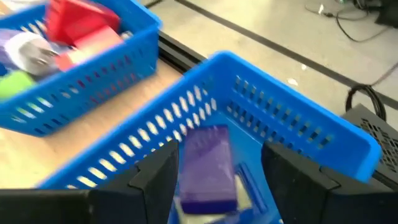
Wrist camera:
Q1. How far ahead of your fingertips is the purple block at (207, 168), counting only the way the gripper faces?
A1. Roughly 1.2 cm

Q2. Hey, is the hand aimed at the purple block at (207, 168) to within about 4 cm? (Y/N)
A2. Y

